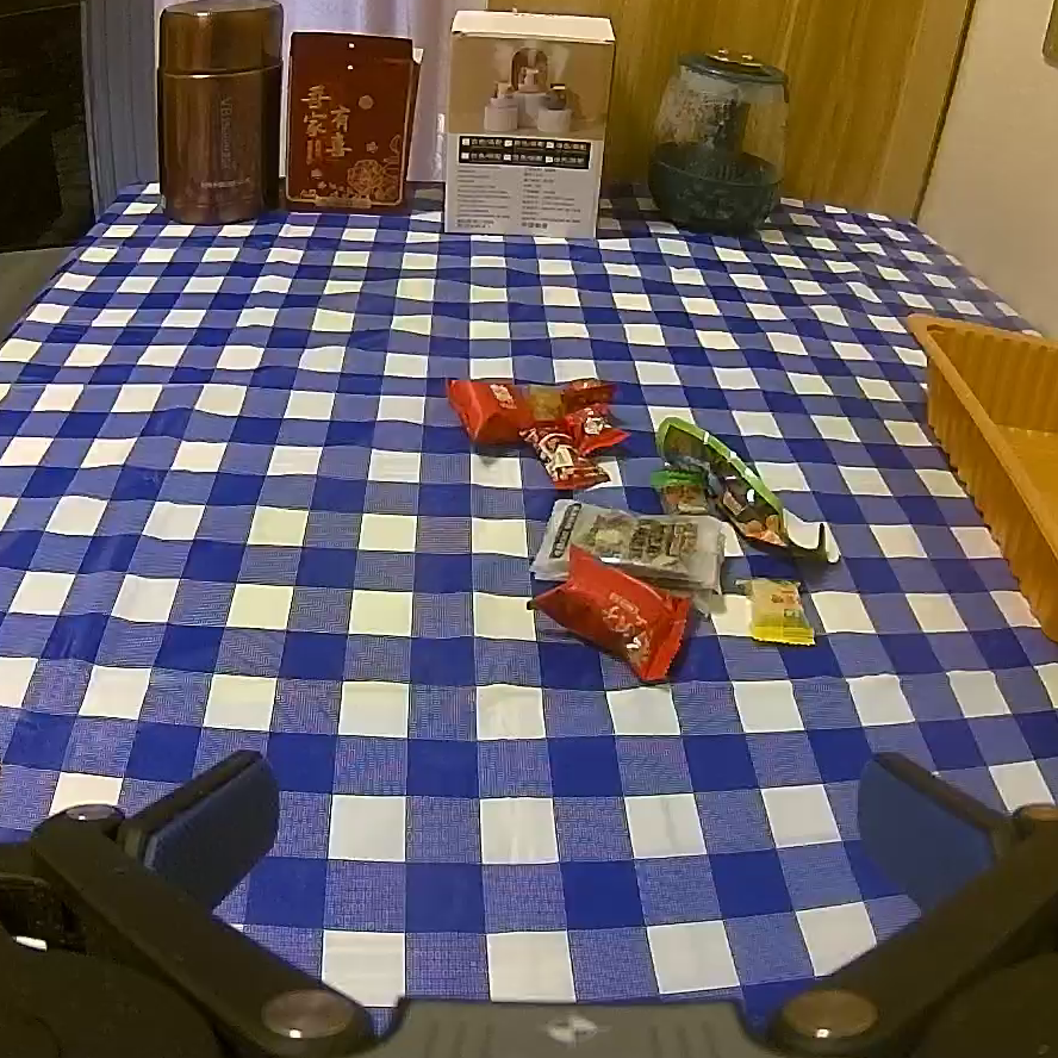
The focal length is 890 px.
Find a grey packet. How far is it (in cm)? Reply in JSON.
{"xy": [634, 546], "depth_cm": 40.8}
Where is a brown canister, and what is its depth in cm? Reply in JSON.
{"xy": [218, 107], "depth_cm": 63.6}
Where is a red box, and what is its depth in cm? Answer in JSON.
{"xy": [349, 124], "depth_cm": 68.0}
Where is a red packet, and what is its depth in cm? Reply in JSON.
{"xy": [617, 617], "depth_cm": 36.7}
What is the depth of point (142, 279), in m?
0.605
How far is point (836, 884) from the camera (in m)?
0.300
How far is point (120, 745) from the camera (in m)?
0.306
